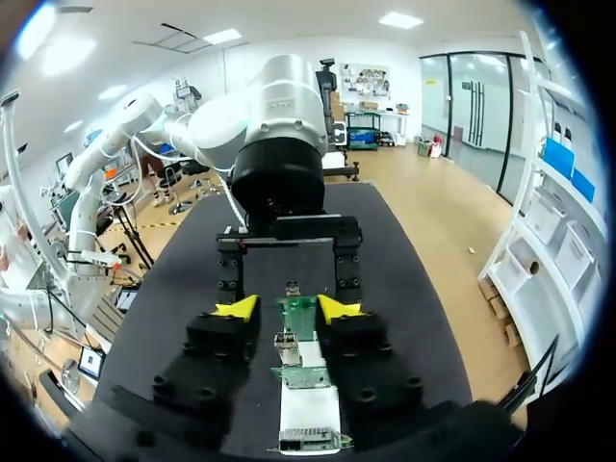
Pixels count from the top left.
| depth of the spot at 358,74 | 2.878 m |
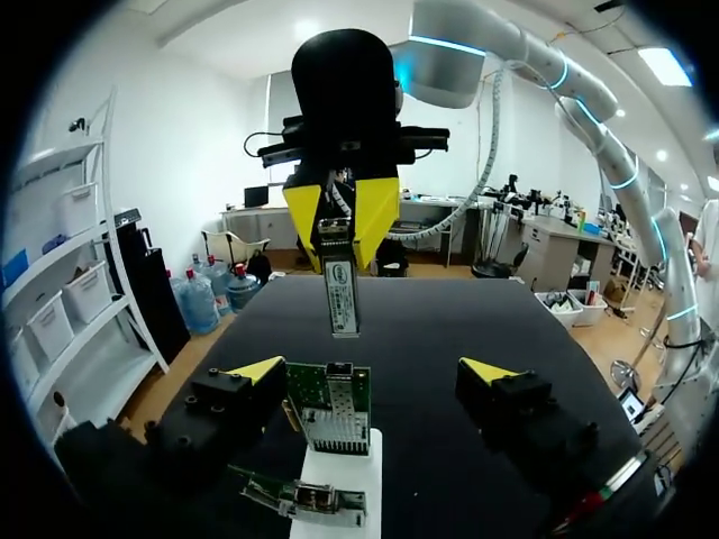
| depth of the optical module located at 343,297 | 0.122 m |
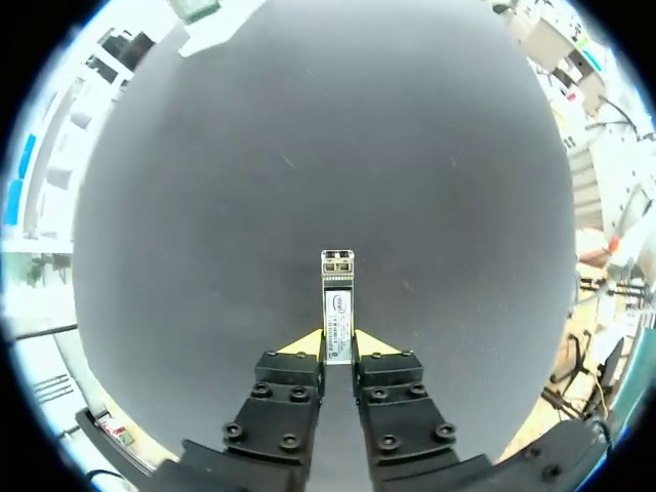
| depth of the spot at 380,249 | 0.108 m |
